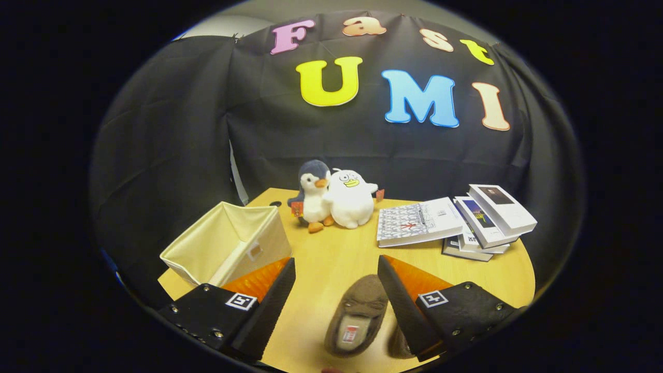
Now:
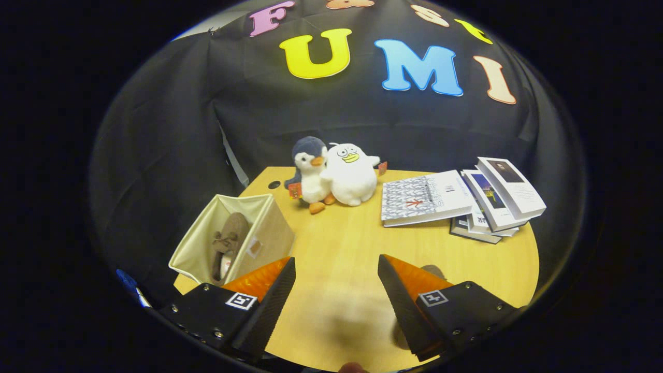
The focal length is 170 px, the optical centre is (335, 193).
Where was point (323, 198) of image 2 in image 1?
[322, 219]
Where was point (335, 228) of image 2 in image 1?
[331, 247]
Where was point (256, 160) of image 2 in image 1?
[259, 179]
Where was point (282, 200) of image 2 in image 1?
[283, 217]
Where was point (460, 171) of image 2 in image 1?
[452, 198]
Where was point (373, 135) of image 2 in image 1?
[373, 166]
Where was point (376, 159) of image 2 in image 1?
[374, 187]
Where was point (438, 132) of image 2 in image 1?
[434, 163]
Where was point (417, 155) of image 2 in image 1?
[412, 185]
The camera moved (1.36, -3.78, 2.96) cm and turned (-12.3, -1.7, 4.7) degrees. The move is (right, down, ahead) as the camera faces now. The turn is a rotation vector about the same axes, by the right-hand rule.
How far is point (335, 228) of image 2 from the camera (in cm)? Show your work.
Same point in image 1: (331, 247)
Lens distortion: too large to triangulate
Depth by eye ≈ 45.0 cm
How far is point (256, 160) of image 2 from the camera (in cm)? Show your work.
Same point in image 1: (259, 179)
Lens distortion: too large to triangulate
Depth by eye ≈ 89.5 cm
